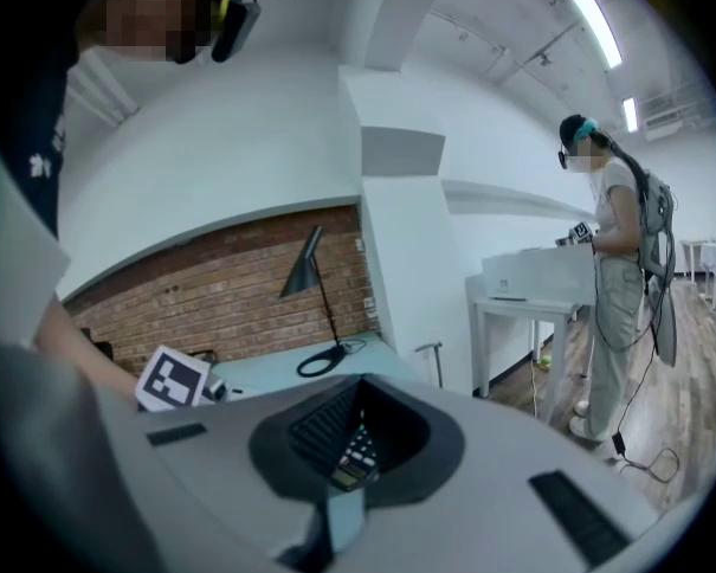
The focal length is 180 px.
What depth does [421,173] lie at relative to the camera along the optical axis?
74.9 cm

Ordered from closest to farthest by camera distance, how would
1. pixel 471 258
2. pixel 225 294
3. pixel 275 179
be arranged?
pixel 275 179, pixel 225 294, pixel 471 258

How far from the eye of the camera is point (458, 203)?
1.017m

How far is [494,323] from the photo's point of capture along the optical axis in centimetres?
103.1

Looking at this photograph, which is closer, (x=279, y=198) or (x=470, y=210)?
(x=279, y=198)

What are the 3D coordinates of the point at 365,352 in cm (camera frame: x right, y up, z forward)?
(2.6, -24.8, 64.8)

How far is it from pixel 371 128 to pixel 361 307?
0.791 m

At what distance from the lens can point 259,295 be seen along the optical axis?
2.640 ft

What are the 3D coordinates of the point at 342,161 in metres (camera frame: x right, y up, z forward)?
(-0.078, 0.591, 0.745)

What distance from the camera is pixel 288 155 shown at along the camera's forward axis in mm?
694

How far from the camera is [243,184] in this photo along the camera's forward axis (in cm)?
65.7

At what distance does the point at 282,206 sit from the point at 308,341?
0.635 meters

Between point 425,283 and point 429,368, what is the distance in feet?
1.319

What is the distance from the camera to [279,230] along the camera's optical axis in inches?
32.33

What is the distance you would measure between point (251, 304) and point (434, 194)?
1.036 metres

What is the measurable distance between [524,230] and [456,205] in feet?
2.734

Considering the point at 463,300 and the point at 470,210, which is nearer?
the point at 463,300

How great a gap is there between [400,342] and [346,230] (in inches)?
23.61

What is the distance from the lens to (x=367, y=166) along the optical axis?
2.212ft

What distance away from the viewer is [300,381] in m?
0.512

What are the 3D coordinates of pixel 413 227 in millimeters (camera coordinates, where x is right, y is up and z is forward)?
(244, 260, 743)

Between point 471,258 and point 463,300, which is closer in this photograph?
point 463,300

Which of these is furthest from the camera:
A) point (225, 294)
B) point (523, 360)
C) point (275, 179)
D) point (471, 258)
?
point (523, 360)
